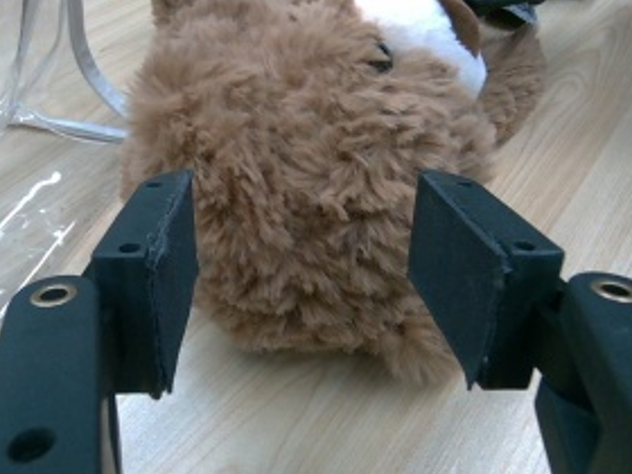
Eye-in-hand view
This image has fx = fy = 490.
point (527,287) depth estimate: 0.082 meters.
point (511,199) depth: 0.252 meters.
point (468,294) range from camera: 0.092 meters.
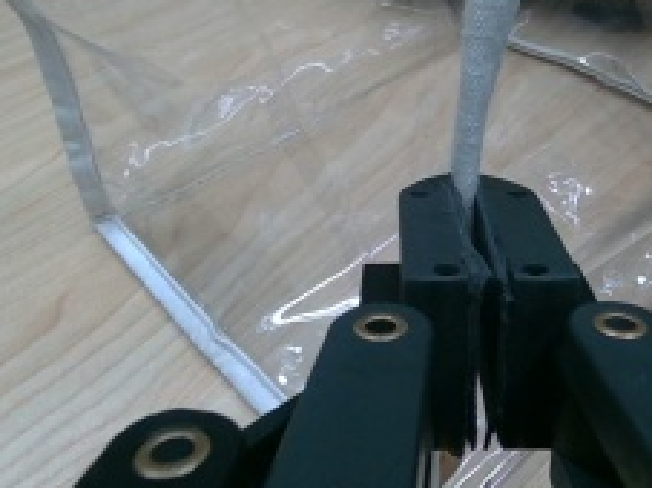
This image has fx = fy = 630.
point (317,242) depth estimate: 0.268 meters.
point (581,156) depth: 0.286 meters.
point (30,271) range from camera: 0.278 meters.
